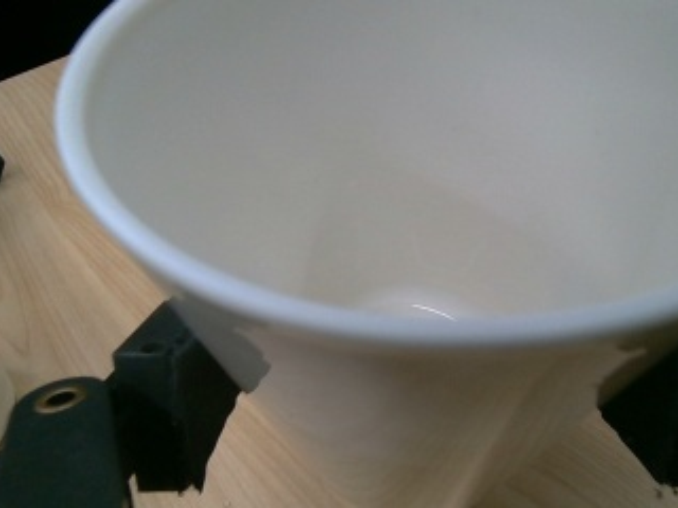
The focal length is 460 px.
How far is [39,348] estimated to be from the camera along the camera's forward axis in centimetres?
24.8

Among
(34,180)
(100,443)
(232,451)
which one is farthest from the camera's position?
(34,180)

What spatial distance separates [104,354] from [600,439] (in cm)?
23.7

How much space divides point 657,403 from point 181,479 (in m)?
0.076

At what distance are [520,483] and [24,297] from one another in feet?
0.910

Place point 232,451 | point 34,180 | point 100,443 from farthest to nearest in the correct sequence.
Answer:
point 34,180 → point 232,451 → point 100,443

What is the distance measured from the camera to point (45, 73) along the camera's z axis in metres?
0.442

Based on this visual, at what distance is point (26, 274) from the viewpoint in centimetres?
28.4

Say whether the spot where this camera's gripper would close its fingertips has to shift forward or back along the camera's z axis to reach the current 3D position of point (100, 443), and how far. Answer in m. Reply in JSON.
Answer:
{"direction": "back", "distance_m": 0.055}

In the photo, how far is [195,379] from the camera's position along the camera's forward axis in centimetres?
7.3

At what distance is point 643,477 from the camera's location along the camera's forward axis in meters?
0.175

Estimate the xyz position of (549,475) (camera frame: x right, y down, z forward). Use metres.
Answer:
(0.085, 0.089, 0.179)

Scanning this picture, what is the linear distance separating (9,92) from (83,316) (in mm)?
292

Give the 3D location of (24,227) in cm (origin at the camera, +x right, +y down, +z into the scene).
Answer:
(-20.6, -1.7, 31.2)

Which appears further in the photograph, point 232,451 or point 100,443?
point 232,451

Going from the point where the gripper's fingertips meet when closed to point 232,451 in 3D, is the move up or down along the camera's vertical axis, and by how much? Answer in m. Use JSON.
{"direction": "down", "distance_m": 0.077}

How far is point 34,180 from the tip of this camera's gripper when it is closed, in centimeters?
33.5

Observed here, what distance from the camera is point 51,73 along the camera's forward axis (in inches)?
17.37

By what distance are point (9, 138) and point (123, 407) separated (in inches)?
15.78

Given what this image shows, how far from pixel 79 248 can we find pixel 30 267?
1.14 inches

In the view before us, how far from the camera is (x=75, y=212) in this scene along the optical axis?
31.5cm

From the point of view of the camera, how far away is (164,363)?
0.225ft

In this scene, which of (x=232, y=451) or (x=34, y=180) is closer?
(x=232, y=451)

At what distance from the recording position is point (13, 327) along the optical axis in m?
0.259

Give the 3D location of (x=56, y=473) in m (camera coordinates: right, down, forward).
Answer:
(-0.031, 0.025, 0.053)
